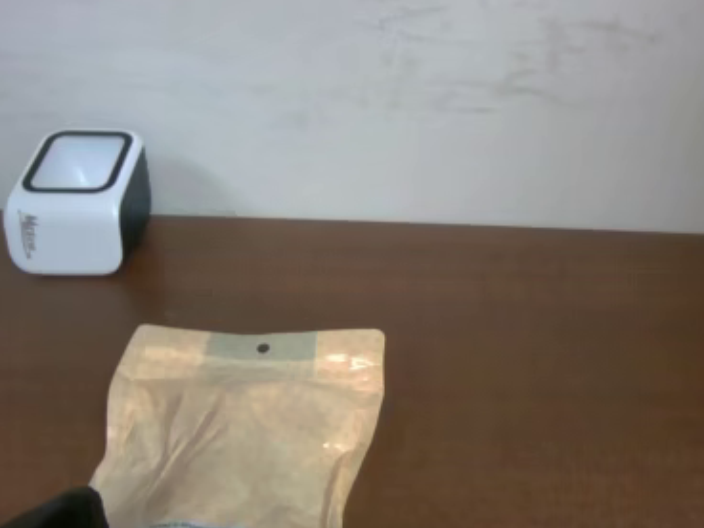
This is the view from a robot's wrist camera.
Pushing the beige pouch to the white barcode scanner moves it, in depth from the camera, farther
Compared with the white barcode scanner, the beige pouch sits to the right in the photo.
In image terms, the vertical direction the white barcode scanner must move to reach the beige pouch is down.
